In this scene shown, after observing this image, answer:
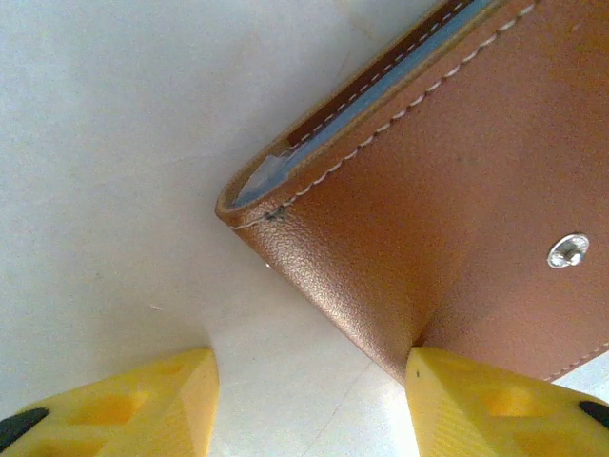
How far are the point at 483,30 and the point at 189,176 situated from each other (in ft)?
0.193

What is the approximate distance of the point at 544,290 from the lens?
92 millimetres

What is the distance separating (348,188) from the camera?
0.220 ft

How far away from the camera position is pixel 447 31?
6.6cm

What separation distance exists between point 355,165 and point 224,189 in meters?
0.027

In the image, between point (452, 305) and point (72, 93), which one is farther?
point (452, 305)

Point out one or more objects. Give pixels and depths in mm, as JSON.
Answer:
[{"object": "wallet", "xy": [457, 190], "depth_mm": 74}]

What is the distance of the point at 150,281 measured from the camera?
0.261ft

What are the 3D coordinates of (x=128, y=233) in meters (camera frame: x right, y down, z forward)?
(-0.035, 0.001, 0.074)

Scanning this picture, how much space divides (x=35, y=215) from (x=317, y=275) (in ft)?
0.174

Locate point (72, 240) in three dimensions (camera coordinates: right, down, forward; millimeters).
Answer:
(-45, 2, 71)

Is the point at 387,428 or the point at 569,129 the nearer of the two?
the point at 569,129

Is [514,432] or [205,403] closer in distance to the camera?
[514,432]

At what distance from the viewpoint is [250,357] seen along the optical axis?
0.316 ft

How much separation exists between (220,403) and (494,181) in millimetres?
86

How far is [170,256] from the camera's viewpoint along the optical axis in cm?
7.9

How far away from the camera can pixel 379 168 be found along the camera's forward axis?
0.067 metres

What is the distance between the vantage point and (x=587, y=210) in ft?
0.272
